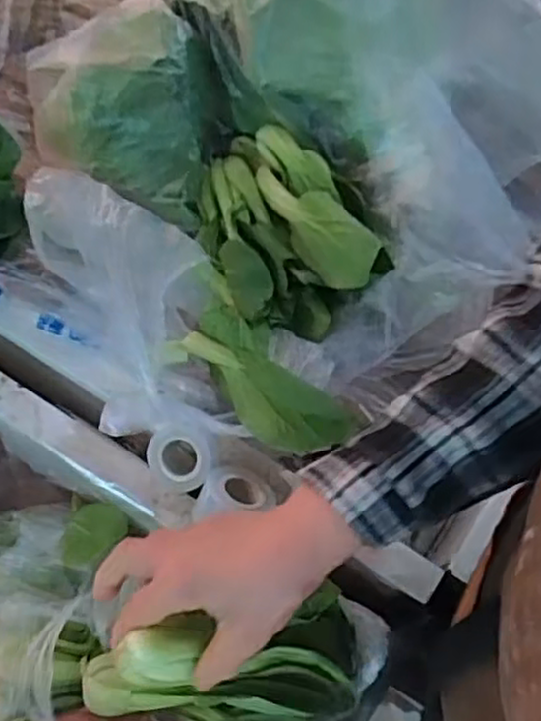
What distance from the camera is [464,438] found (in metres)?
0.370

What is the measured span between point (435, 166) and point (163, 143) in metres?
0.205

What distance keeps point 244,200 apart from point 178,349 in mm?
131

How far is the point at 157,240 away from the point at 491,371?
239 millimetres

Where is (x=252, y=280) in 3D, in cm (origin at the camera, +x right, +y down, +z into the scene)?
(-1.5, -5.4, 55.9)

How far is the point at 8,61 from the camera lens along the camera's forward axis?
0.813 m

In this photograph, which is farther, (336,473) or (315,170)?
(315,170)

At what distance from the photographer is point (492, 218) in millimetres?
592

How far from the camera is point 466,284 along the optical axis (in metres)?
0.567

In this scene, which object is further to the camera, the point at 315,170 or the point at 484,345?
the point at 315,170

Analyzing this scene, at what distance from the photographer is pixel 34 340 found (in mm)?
576

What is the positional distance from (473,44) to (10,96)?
0.463 m

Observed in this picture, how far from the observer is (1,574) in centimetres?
51.3

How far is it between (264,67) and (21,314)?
256 millimetres

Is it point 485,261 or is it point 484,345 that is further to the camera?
point 485,261

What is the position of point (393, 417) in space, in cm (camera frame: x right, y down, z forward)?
(6.6, 3.3, 39.5)

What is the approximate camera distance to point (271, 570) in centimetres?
37.7

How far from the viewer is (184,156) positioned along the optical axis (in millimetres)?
605

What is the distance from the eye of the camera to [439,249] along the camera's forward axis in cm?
58.0

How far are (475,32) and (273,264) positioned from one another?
0.674ft

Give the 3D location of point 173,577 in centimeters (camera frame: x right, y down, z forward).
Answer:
(-5.5, 12.5, 39.3)
